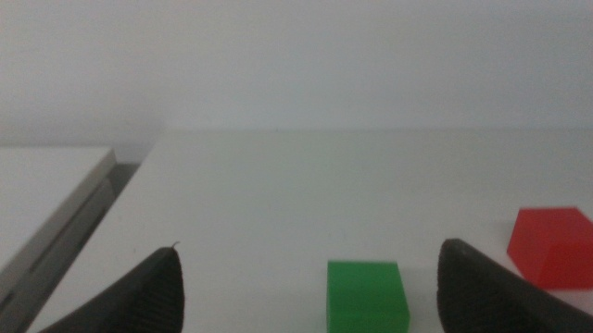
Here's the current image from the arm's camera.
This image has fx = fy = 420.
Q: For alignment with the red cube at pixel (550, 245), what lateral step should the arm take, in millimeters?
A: 199mm to the right or so.
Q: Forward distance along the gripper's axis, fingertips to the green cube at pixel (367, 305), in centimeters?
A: Still 12.7cm.
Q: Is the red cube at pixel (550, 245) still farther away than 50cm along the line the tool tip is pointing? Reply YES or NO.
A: NO
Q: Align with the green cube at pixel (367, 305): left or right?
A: Easy: right.
